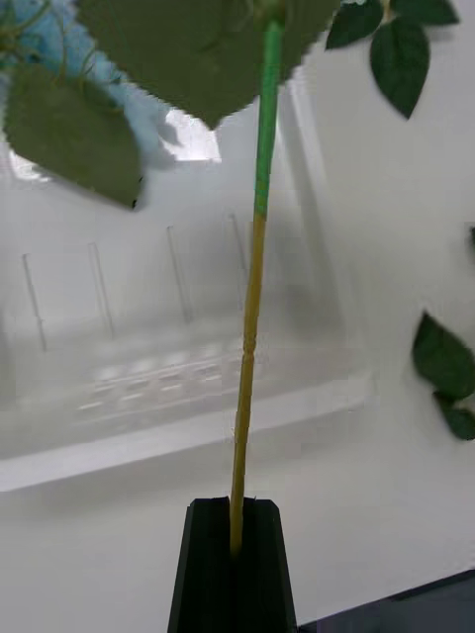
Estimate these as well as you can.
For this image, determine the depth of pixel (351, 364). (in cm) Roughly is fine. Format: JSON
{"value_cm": 32}
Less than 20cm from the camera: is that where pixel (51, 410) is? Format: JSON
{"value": false}
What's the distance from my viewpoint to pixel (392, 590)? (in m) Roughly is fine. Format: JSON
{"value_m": 0.32}
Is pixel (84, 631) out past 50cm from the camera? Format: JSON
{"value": false}
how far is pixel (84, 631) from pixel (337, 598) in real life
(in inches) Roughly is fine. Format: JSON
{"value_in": 8}
